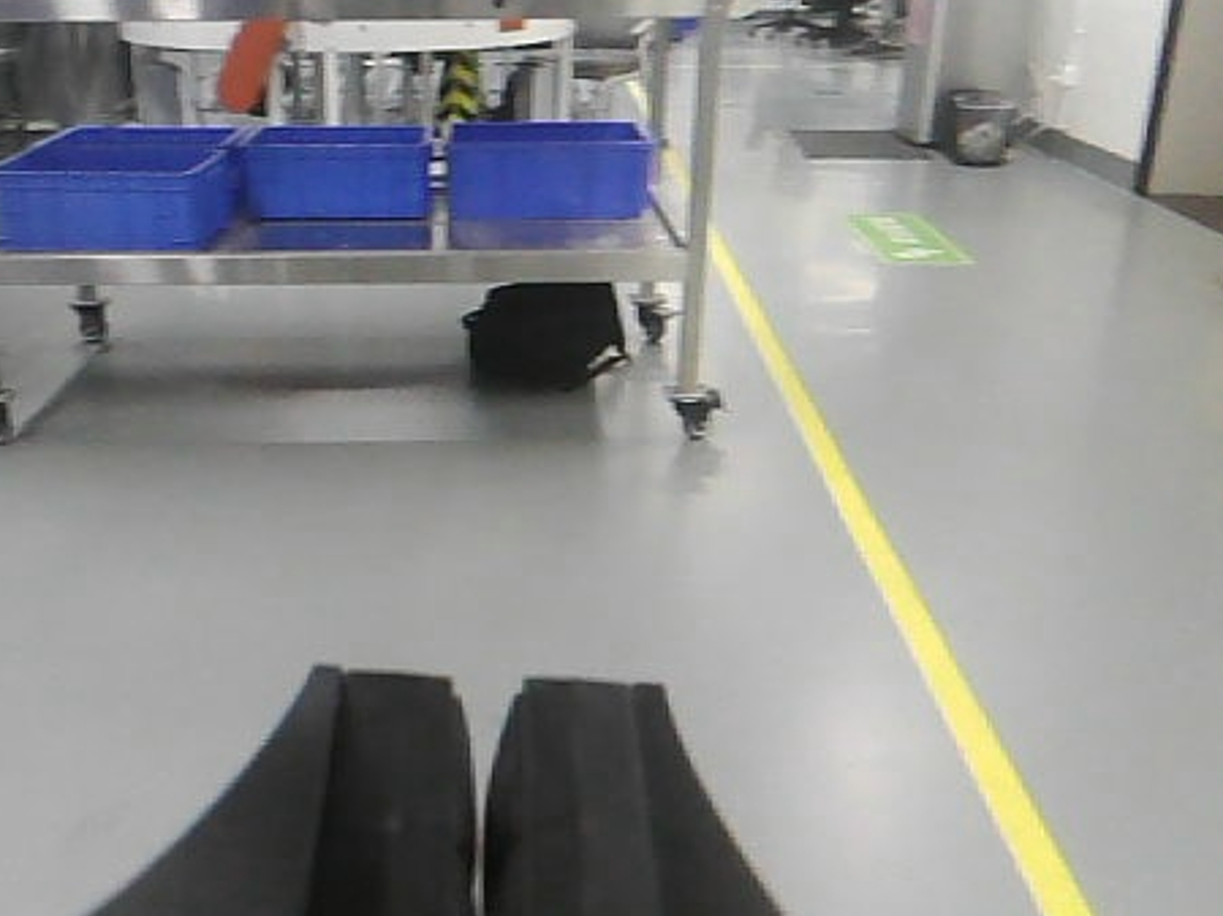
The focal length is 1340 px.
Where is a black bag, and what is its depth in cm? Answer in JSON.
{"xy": [539, 332], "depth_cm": 296.7}
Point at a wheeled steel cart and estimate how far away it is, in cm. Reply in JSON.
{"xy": [319, 4], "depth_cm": 246.1}
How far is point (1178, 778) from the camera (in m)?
1.648
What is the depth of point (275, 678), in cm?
187.6
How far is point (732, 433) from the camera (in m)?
2.711
